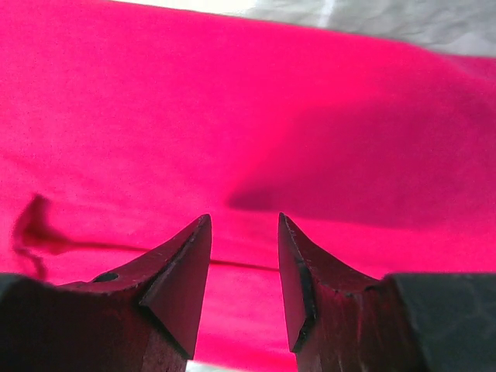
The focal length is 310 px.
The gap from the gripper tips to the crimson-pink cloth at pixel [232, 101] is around 57 millimeters.
